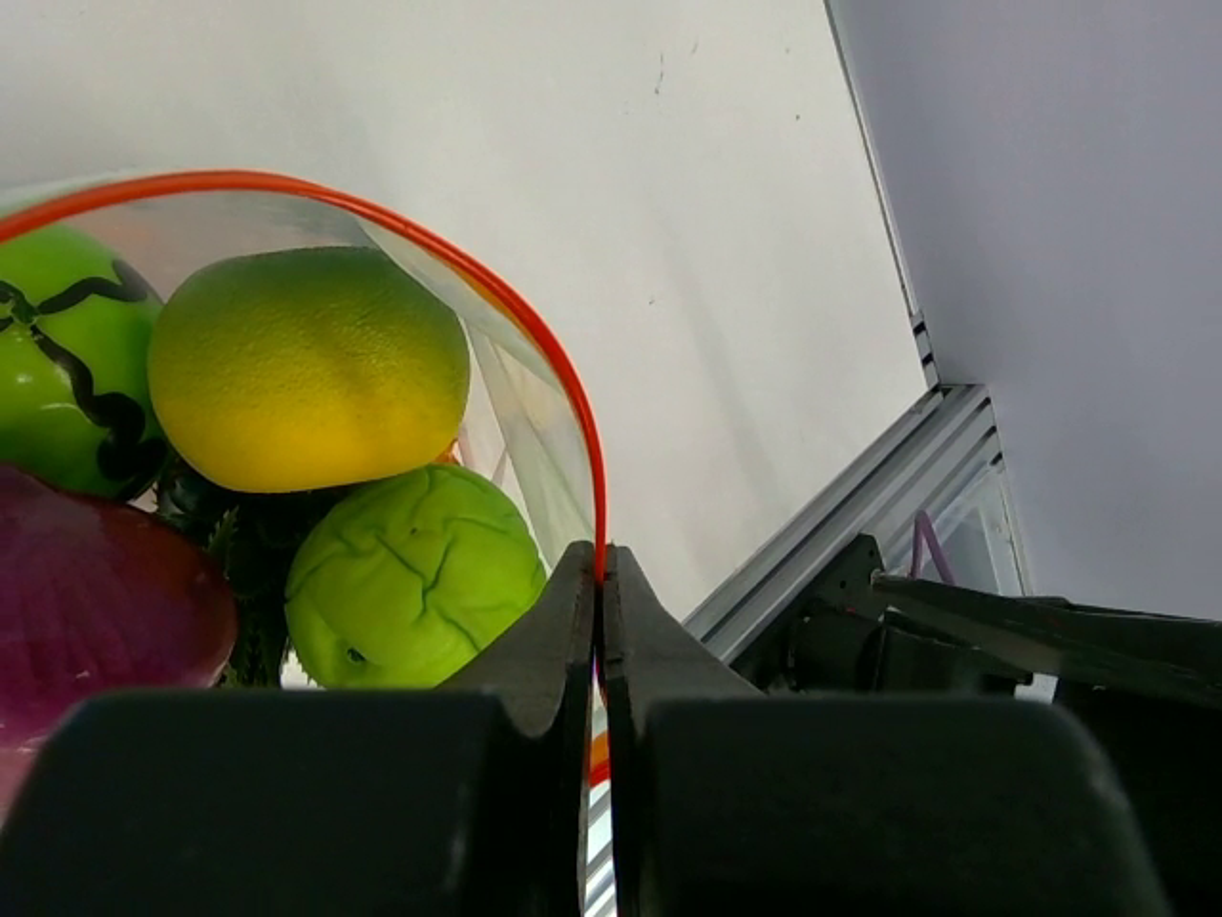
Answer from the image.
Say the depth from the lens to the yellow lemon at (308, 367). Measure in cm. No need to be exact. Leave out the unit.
16
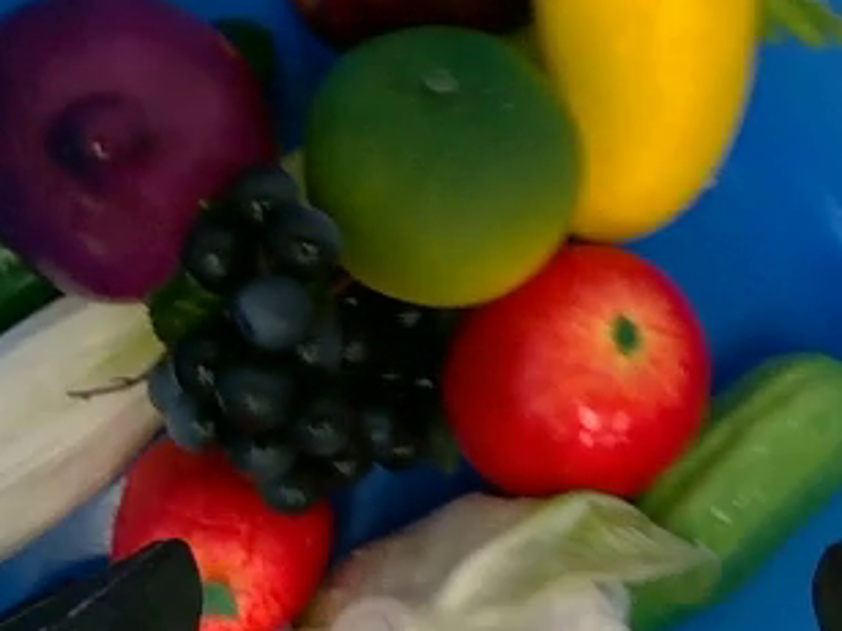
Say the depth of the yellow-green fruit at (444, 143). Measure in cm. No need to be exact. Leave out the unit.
26
